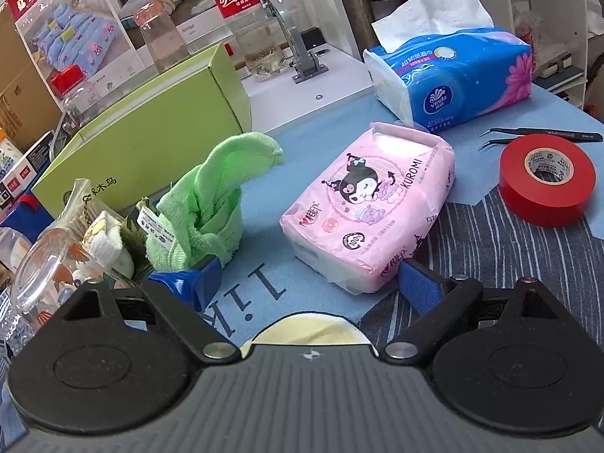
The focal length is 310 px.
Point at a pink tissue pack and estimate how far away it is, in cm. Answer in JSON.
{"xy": [369, 203], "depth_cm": 16.5}
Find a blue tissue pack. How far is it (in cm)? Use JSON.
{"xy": [457, 78], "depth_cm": 21.1}
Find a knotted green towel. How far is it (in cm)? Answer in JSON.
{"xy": [211, 203], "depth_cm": 20.1}
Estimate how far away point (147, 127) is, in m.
0.269
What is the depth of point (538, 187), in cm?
15.0
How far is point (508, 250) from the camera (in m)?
0.149
